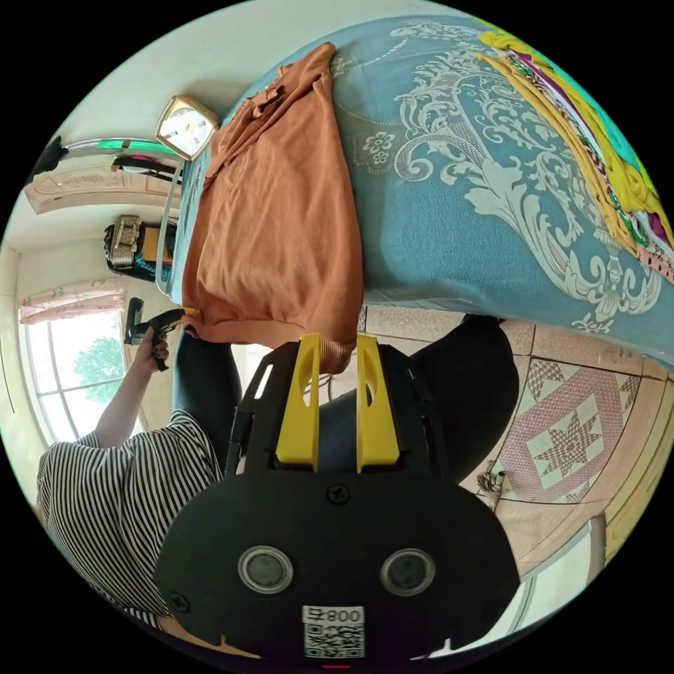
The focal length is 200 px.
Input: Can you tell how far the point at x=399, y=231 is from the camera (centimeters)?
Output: Maybe 15.4 cm.
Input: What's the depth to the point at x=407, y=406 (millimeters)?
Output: I'd estimate 75 mm.
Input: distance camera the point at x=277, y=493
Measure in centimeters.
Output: Roughly 4.3 cm from the viewpoint.
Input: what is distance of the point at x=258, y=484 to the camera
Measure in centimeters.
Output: Approximately 4.5 cm.
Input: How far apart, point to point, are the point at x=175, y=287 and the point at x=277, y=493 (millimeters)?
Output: The distance is about 1057 mm.
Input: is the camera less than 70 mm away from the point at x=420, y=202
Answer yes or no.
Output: No
